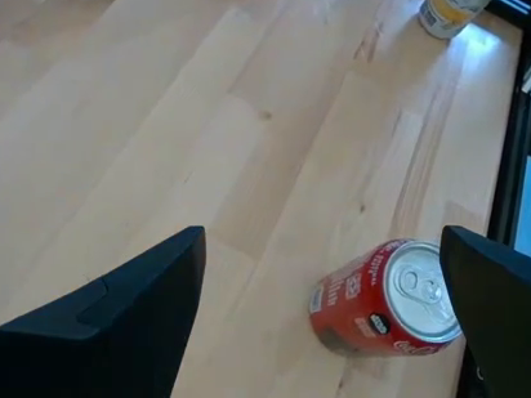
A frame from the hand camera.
What's the lateral misalignment of the can at (382, 314) relative to the jaws?
4.4 cm right to line up with the can at (382, 314).

By how much should the gripper move forward to bring its tips level with the can at (382, 314)?
Around 8.6 cm forward.

How far should the fingers shift up or down, in the wrist frame, to be in line with the can at (382, 314)?
Around 9.3 cm down, I think.

